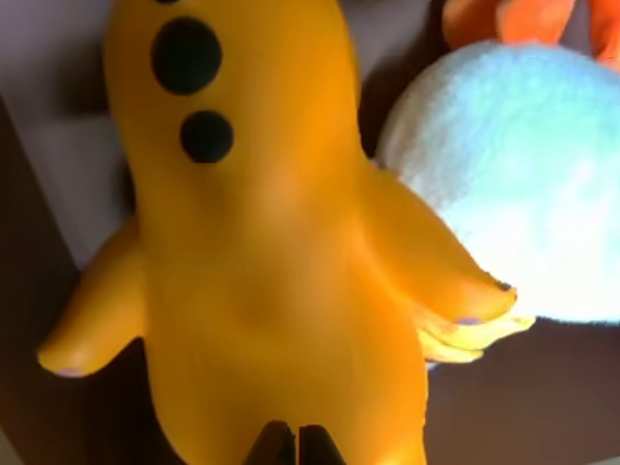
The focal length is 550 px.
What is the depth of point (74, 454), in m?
0.144
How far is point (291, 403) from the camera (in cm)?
10.8
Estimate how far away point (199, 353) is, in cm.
11.3
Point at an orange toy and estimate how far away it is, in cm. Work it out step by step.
Location: (283, 272)
Edges: (138, 205), (493, 279)
Size in the image = √((493 − 138)² + (279 − 205)²) = 363 px
Physical size ≈ 7.6 cm
Depth = focal length × physical size / size in the image = 550 × 7.6 / 363 = 11.5 cm
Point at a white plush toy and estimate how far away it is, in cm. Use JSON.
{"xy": [528, 141], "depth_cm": 12.2}
